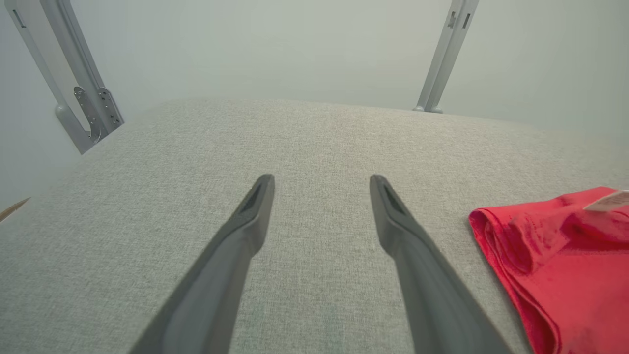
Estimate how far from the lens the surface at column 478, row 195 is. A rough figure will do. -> About 241 mm.
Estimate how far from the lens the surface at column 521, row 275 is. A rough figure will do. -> About 165 mm.
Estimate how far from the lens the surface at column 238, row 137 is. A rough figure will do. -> About 296 mm.
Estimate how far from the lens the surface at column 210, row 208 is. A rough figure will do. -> About 210 mm.
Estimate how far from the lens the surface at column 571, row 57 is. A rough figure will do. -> About 584 mm.
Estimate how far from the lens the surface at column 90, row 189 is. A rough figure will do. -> About 224 mm.
